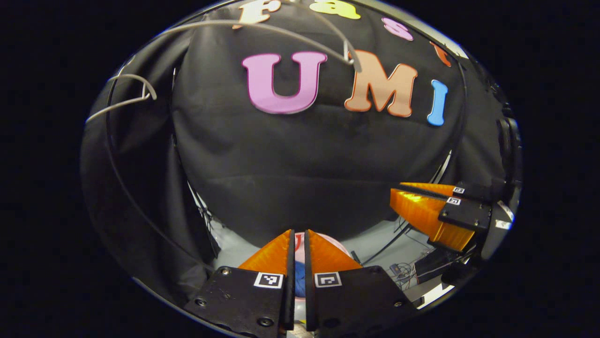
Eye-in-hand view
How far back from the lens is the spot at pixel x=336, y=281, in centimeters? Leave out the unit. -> 5.6
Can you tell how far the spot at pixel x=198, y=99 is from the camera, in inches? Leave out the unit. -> 15.4
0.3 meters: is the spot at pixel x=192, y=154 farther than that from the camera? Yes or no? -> yes
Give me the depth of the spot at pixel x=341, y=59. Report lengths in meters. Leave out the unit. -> 0.311
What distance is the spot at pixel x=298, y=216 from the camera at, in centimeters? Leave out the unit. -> 67.9
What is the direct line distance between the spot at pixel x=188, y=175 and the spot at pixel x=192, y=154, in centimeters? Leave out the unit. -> 13.4
